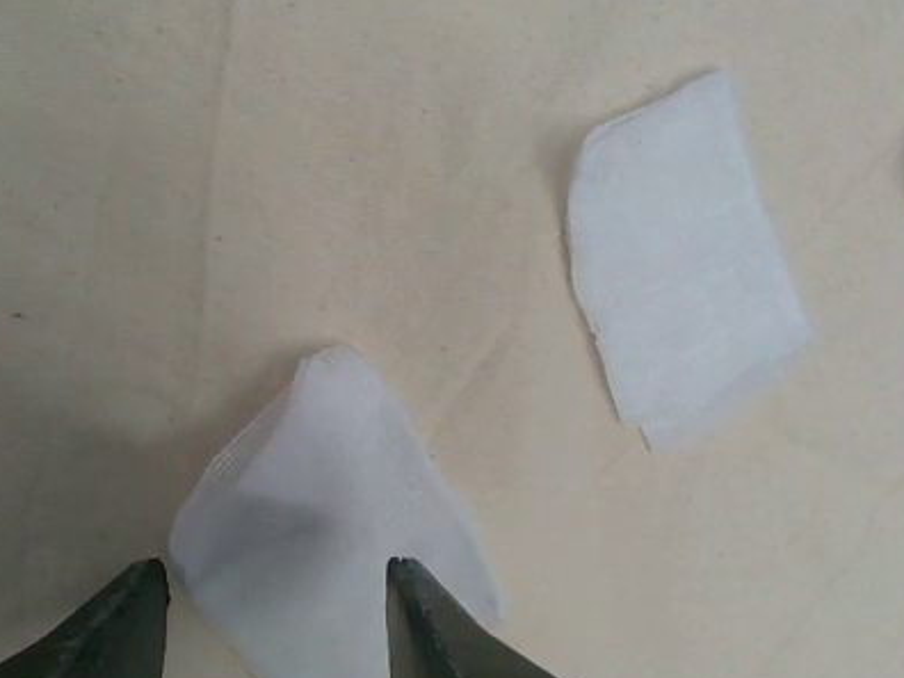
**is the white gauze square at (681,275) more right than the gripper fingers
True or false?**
true

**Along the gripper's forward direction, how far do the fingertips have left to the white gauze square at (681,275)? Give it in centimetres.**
6.3

